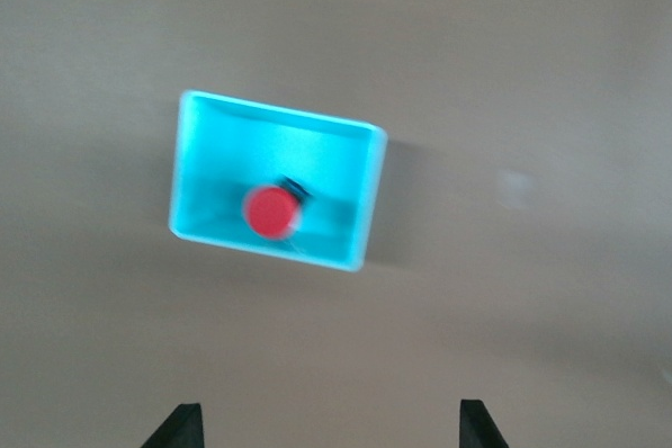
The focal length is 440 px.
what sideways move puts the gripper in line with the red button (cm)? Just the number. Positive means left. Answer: +6
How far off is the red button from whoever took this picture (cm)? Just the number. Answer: 32
